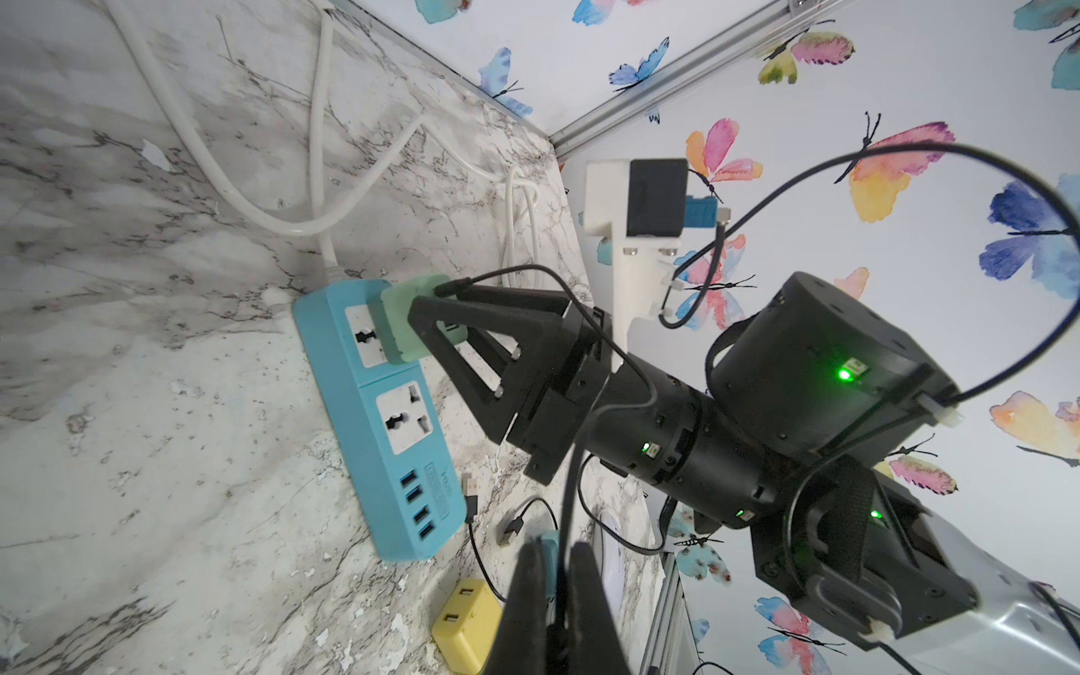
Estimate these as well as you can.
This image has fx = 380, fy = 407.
If this photo were cut into a left photo and a right photo, which one, left or right, would the blue power strip mostly be missing from? Answer: right
Suppose the blue power strip gets nudged to the right in the picture; would it end up more centred? Answer: yes
